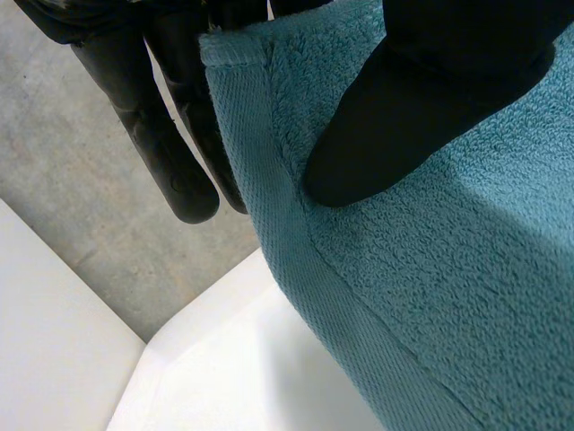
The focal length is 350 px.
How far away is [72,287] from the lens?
0.43 m

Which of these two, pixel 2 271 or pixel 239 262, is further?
pixel 239 262

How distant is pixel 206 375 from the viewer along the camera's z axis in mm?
300

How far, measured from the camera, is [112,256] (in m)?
0.47

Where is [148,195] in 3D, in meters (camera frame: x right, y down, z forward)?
(-0.184, -0.031, 0.464)

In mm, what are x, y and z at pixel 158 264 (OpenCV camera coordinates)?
(-177, 63, 480)

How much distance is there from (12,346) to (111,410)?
0.11 metres

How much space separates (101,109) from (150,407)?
1.146ft

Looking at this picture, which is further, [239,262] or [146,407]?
[239,262]

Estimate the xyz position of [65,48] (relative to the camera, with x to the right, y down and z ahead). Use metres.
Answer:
(-0.268, -0.206, 0.422)

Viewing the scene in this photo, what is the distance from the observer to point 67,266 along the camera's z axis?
17.65 inches

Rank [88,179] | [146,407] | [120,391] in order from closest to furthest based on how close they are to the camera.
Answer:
[146,407] → [120,391] → [88,179]

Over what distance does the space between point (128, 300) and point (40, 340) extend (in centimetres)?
14.4

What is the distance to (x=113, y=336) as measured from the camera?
433 mm

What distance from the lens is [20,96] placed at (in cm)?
42.3

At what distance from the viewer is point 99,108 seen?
17.24 inches

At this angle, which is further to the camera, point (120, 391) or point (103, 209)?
point (103, 209)

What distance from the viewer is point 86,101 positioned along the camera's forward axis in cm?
43.5

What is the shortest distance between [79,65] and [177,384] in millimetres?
388

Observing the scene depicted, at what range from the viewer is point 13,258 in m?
0.38

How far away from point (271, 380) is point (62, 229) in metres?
0.37

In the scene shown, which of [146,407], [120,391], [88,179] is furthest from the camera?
[88,179]

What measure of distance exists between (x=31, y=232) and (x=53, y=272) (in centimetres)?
6.2
